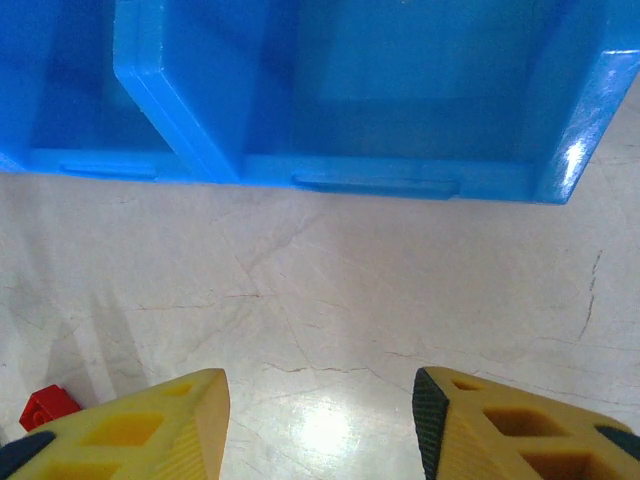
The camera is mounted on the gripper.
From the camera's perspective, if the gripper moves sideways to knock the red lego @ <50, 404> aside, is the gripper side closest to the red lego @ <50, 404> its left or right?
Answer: left
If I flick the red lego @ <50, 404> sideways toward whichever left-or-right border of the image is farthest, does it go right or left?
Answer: right
